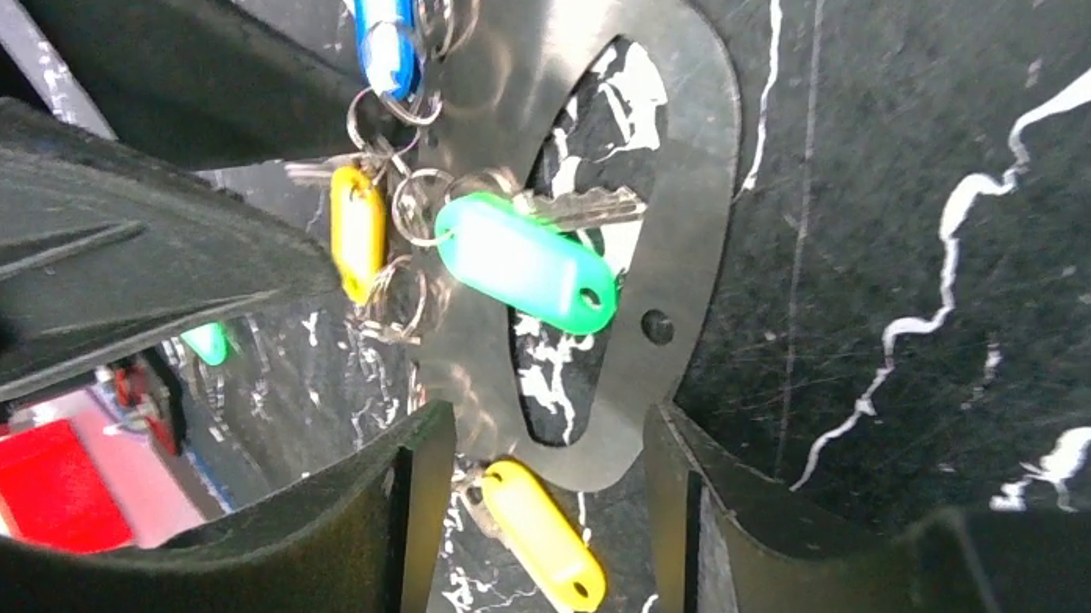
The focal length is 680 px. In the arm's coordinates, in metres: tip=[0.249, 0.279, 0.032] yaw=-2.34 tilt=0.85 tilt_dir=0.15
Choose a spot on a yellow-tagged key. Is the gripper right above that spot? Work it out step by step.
Yellow-tagged key: at (544, 543)
Where the gripper would land: (599, 385)
Offset right in the image ≈ -0.016 m
Offset up in the image ≈ -0.054 m
Image right, in the arm's axes = (cos(yaw), sin(yaw)) = (cos(-2.34), sin(-2.34)) = (-0.696, -0.718)
Image up, in the arm's axes = (-sin(yaw), cos(yaw)) = (0.718, -0.696)
Move = offset right × image right + offset up × image up = -0.016 × (-0.696, -0.718) + (-0.054) × (0.718, -0.696) = (-0.028, 0.049) m
New position = tip + move = (0.249, 0.279) + (-0.028, 0.049) = (0.221, 0.328) m
Length of the move = √((-0.028)² + 0.049²) = 0.056 m
Lined up (within 0.02 m)? 0.056 ≥ 0.02, so no
